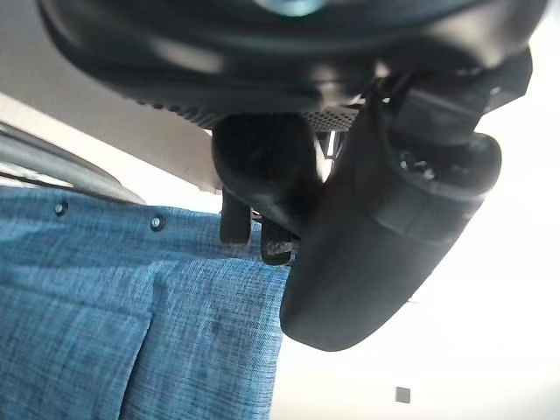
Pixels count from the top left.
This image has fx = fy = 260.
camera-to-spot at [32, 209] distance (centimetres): 26.1
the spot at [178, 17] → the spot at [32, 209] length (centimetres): 33.1
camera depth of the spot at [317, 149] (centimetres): 7.7
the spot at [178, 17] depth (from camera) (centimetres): 3.7
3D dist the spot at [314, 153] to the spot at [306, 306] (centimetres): 4.5
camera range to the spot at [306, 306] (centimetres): 7.9
